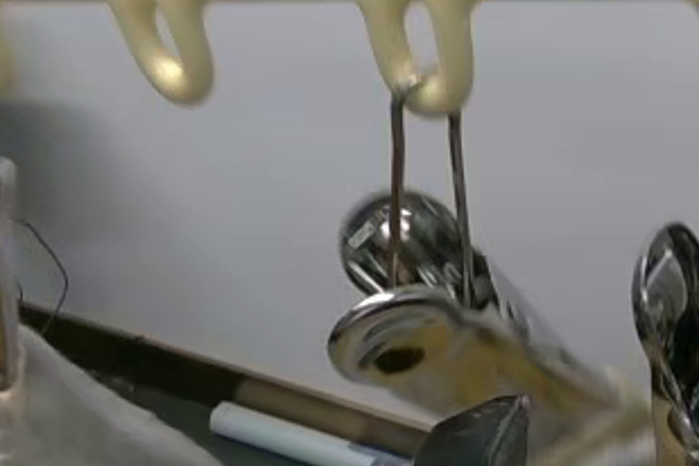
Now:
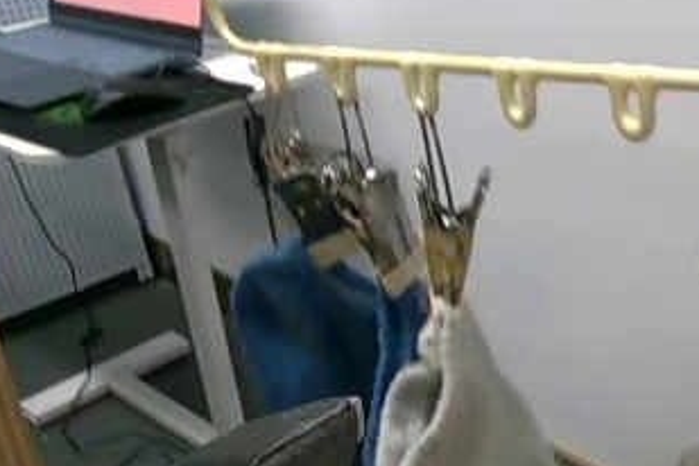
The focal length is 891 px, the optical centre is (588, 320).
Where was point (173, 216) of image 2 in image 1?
out of view
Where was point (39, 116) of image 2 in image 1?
out of view
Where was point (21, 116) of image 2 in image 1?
out of view
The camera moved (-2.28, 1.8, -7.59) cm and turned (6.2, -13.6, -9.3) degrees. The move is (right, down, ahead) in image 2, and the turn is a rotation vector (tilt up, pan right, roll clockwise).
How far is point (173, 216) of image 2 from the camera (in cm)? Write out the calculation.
Match in image 1: out of view, so can't triangulate
Depth ≈ 112.8 cm
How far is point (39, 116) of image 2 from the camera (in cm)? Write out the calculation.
Match in image 1: out of view, so can't triangulate
Depth ≈ 100.1 cm
